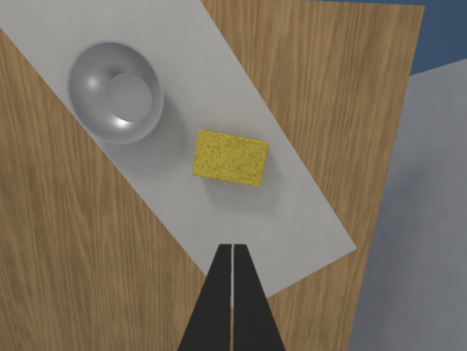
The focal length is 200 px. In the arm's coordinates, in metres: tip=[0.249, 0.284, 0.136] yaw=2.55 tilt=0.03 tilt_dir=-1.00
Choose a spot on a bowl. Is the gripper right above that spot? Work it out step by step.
Bowl: at (114, 91)
Going straight down, the gripper lands at: (236, 175)
Gap right in the image ≈ -0.180 m
Gap up in the image ≈ 0.114 m
Image right, in the arm's axes = (cos(yaw), sin(yaw)) = (cos(2.55), sin(2.55)) = (-0.830, 0.558)
Image up, in the arm's axes = (-sin(yaw), cos(yaw)) = (-0.558, -0.830)
Move = gap right × image right + gap up × image up = -0.180 × (-0.830, 0.558) + 0.114 × (-0.558, -0.830) = (0.086, -0.195) m
Goal = tip + move = (0.249, 0.284) + (0.086, -0.195) = (0.335, 0.089) m
Distance to move = √(0.086² + (-0.195)²) = 0.213 m
Lined up (within 0.02 m)? 0.213 ≥ 0.02, so no
